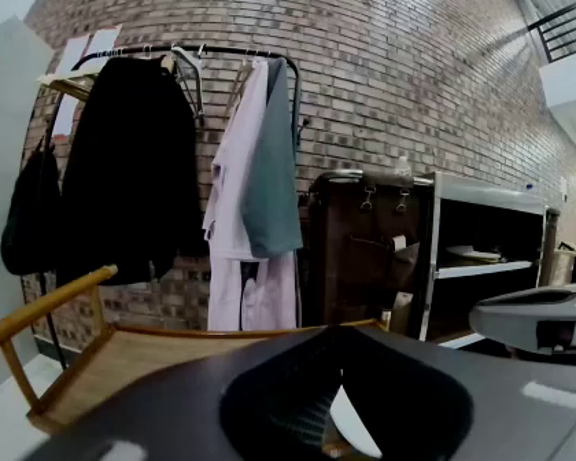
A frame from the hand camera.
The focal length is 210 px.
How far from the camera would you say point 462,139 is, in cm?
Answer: In this image, the depth of point 462,139 is roughly 95.9 centimeters.
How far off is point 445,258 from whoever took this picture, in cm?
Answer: Along the camera's viewing axis, point 445,258 is 66.8 centimeters out.
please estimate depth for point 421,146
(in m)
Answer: In camera coordinates, point 421,146 has a depth of 0.941 meters.
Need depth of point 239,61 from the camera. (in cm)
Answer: Point 239,61 has a depth from the camera of 83.5 centimeters.
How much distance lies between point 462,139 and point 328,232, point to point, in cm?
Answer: Measured in 3D, the distance from point 462,139 to point 328,232 is 123.1 centimeters.
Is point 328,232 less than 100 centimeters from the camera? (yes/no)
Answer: yes
